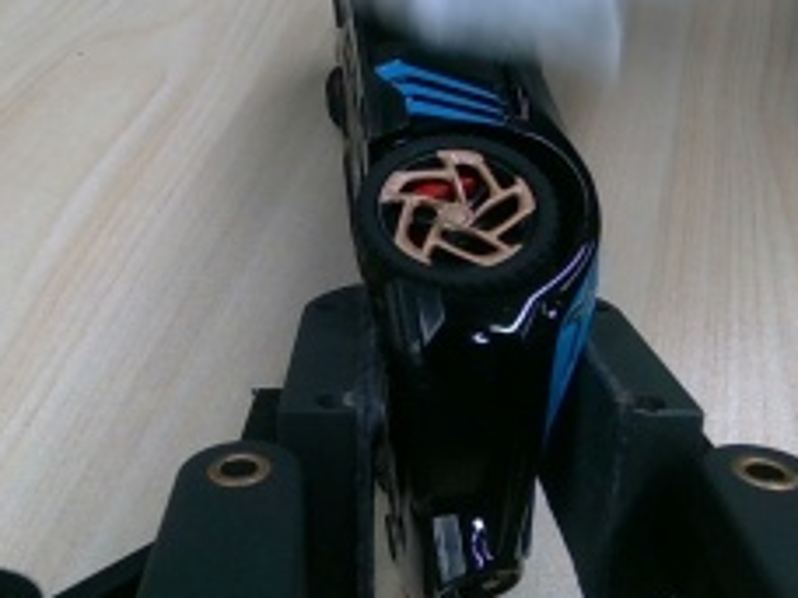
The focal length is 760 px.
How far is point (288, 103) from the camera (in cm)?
18.6
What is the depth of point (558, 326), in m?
0.07
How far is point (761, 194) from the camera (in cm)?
17.5
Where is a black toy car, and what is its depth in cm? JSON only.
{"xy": [474, 208], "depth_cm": 7.4}
